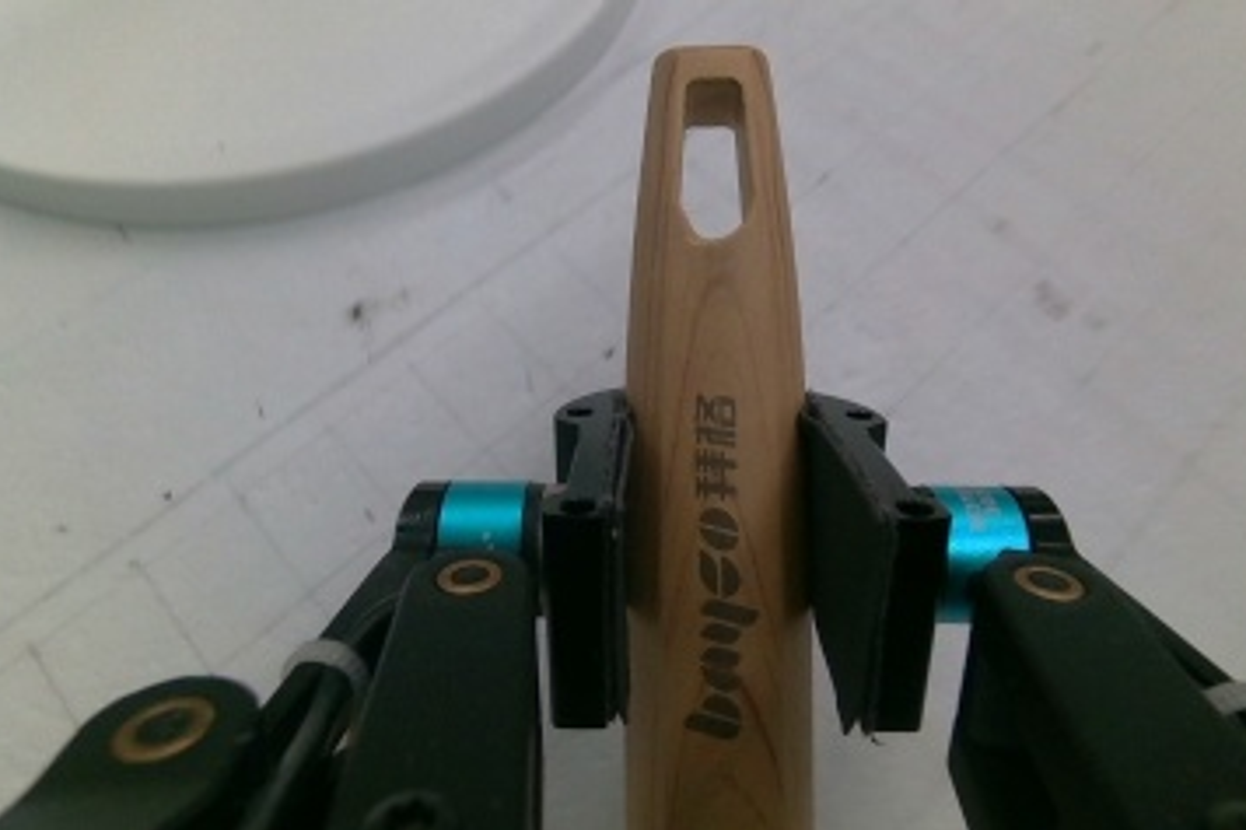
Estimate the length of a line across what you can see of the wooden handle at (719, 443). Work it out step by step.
Physical span: about 1.9 cm
Edges: (635, 443), (796, 443)
Span in pixels = 796 - 635 = 161 px
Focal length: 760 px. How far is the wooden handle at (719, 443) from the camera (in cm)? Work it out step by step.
Distance = focal length * physical span / span in pixels = 760 * 1.9 / 161 = 9.0 cm
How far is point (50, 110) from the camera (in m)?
0.17
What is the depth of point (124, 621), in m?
0.13
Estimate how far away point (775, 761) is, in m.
0.08
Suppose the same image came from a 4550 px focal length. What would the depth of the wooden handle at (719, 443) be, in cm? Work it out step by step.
Distance = focal length * physical span / span in pixels = 4550 * 1.9 / 161 = 53.7 cm
